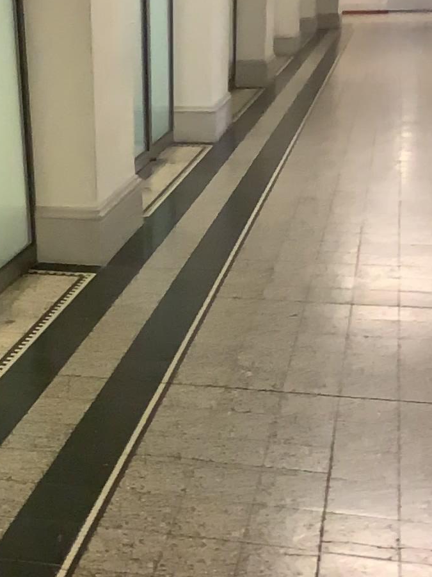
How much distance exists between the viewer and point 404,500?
2.91 metres

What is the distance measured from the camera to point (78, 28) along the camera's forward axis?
15.8 feet

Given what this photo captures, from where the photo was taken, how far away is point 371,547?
105 inches

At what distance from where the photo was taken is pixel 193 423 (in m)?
3.37

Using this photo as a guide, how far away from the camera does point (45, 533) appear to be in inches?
106

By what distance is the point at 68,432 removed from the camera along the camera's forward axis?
329 cm

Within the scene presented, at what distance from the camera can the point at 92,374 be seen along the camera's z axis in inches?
148

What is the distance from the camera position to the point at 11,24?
191 inches

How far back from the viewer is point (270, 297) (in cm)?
459

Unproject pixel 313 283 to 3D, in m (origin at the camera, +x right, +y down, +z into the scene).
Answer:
(0.45, -0.02, 4.78)

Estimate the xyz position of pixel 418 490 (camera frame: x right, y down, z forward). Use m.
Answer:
(0.58, 0.58, 2.96)
